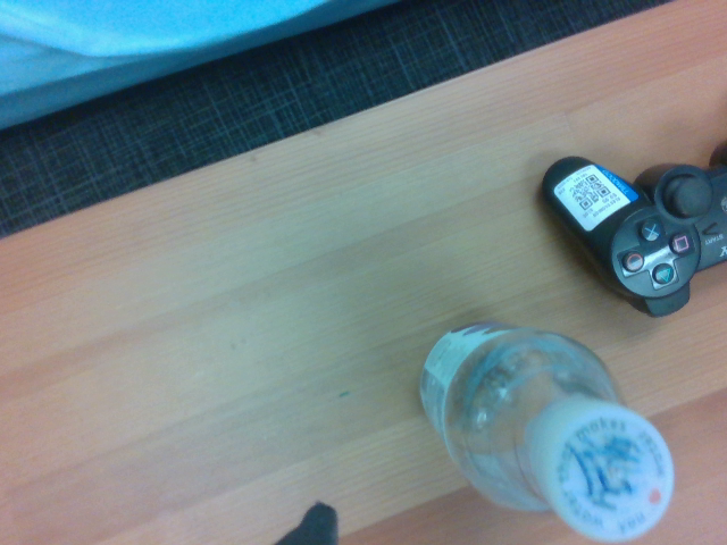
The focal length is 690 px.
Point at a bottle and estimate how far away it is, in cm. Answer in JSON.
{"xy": [526, 411], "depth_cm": 22.7}
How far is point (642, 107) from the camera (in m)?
0.40
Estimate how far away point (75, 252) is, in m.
0.38
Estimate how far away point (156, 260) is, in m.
0.39
